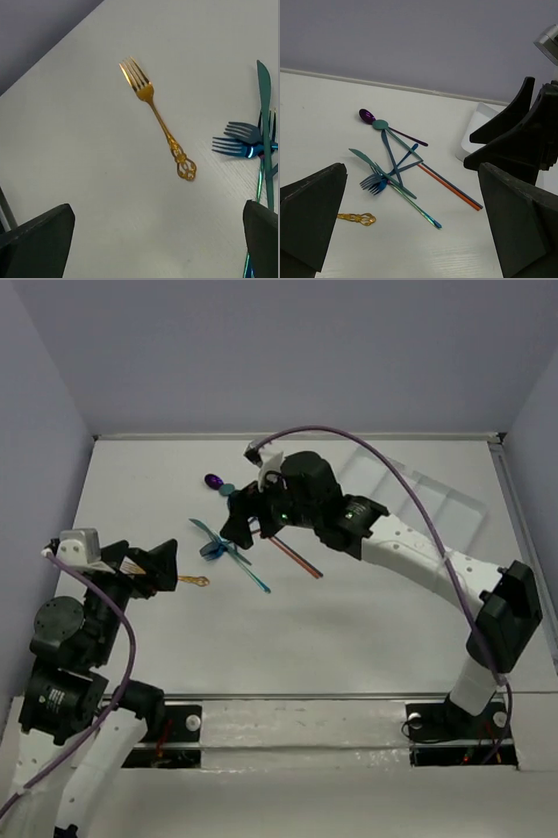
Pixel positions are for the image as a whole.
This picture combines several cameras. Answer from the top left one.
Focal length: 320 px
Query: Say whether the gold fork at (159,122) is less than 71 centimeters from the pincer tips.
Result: Yes.
